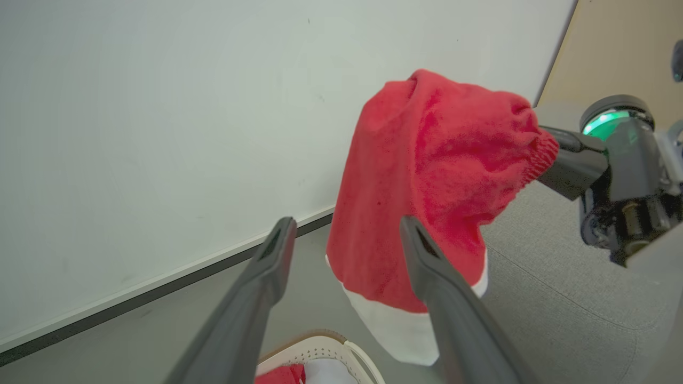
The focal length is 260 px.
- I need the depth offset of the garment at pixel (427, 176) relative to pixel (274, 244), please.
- around 35 millimeters
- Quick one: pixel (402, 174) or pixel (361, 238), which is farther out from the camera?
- pixel (361, 238)
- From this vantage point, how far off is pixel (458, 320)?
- around 64 millimeters
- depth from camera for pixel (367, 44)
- around 688 millimeters
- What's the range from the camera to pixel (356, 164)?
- around 154 millimeters
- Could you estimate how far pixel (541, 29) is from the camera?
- around 1140 millimeters
